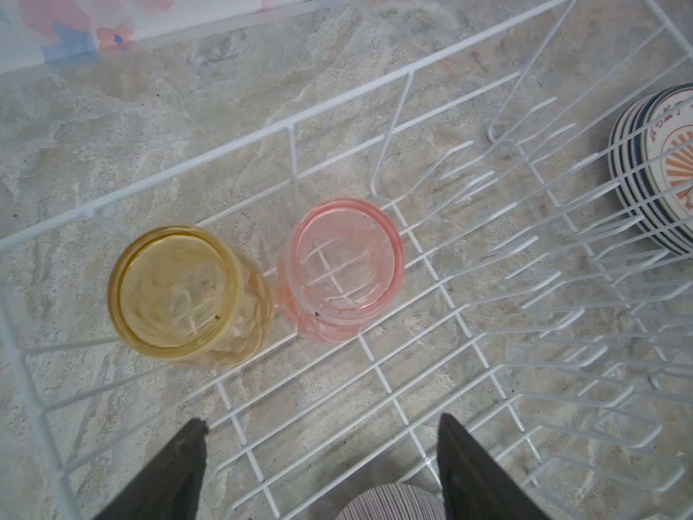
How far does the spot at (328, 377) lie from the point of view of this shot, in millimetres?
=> 244mm.
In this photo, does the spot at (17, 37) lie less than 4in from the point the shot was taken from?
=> No.
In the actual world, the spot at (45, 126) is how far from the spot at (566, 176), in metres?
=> 0.517m.
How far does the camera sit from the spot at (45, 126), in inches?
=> 9.6in.
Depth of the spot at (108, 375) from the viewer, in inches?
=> 8.3in.
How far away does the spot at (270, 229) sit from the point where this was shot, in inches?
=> 10.4in.
